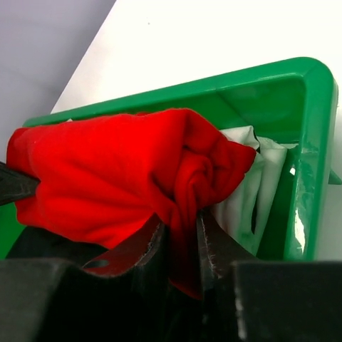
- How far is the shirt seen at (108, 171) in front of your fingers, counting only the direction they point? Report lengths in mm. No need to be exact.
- Around 6 mm.
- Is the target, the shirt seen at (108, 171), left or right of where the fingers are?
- Left.
